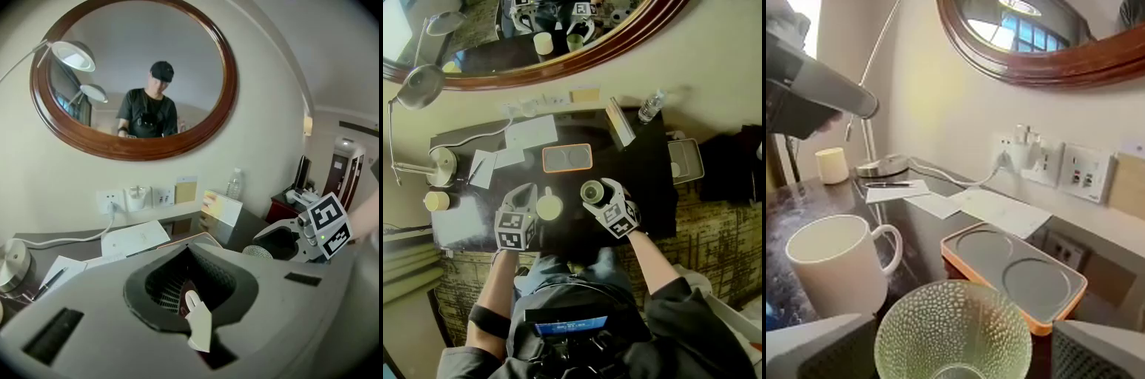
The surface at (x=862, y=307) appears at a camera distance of 0.182 m.
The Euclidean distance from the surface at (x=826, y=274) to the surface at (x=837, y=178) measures 0.515 m.
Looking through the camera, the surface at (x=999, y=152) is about 0.500 m away.
